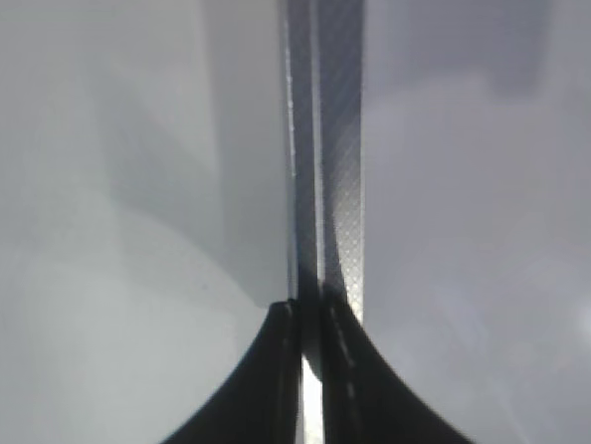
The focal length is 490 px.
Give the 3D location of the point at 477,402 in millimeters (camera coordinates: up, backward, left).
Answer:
(-49, -135, -49)

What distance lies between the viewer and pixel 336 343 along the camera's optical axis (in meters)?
0.095

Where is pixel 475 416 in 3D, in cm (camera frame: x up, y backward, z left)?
(-5.4, -13.7, -5.0)

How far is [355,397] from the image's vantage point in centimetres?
7.8

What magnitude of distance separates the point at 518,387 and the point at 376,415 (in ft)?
0.257

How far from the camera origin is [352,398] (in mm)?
78

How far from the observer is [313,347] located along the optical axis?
0.398 feet

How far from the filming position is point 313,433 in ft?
0.434

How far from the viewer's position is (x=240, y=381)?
0.272ft

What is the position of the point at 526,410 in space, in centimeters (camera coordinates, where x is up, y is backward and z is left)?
(-5.2, -13.7, -6.4)

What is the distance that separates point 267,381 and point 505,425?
0.295 feet

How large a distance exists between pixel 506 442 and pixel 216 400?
0.103 metres

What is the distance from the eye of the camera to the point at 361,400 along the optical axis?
77 millimetres

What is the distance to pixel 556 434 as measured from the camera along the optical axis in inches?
5.59

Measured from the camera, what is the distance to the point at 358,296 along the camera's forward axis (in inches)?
4.64

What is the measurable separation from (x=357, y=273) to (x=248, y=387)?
0.044m
